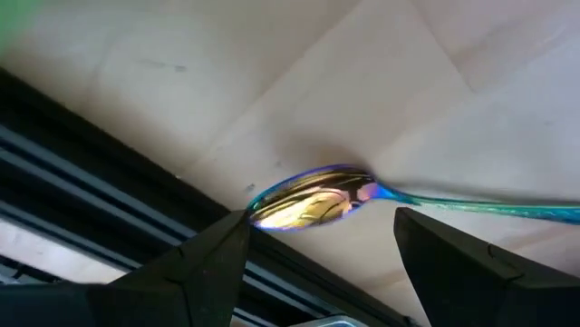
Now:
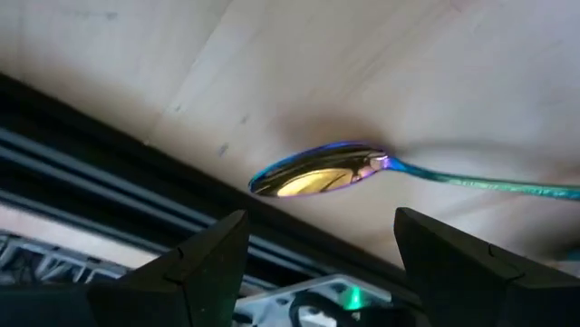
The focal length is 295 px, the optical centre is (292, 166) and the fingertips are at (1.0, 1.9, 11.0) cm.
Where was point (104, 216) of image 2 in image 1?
[112, 241]
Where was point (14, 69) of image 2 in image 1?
[74, 103]
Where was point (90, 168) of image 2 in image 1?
[117, 192]
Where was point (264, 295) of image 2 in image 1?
out of view
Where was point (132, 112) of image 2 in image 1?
[174, 148]
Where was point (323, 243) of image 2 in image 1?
[326, 283]
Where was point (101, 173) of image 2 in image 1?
[127, 198]
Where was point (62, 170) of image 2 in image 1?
[90, 192]
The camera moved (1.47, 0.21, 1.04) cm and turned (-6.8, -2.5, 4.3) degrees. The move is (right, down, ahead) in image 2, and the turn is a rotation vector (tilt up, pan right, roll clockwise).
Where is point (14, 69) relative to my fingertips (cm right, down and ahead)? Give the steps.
In image 1: (74, 103)
Lens distortion: small
With the camera's turn undone = (74, 103) rotated by (6.8, 2.5, -4.3) degrees = (82, 84)
Disparity in x = 82 - 14 = 68 px
Pixels from centre = 82 - 292 = -210 px
Depth = (focal length * move right - pixels from centre * move ahead) / disparity = (295 * 1.47 - (-210) * 1.04) / 68 = (433.65 - (-218.4)) / 68 = 652.05 / 68 = 9.6 cm
Right of the camera: about -9.2 cm
Down from the camera: about -3.2 cm
From the fingertips = (right, down, depth) - fingertips = (-9.2, -3.2, 9.6) - (1.0, 1.9, 11.0) = (-10.2, -5.1, -1.4) cm
Between the fingers? no
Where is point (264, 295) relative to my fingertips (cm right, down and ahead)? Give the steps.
In image 1: out of view, so can't triangulate
Depth by eye: about 18.2 cm
Right of the camera = (x - centre x) * depth / focal length = (264 - 292) * 18.2 / 295 = -1.7 cm
Down from the camera = (y - centre y) * depth / focal length = (295 - 166) * 18.2 / 295 = 8.0 cm
From the fingertips = (right, down, depth) - fingertips = (-1.7, 8.0, 18.2) - (1.0, 1.9, 11.0) = (-2.7, 6.1, 7.2) cm
Between the fingers? no
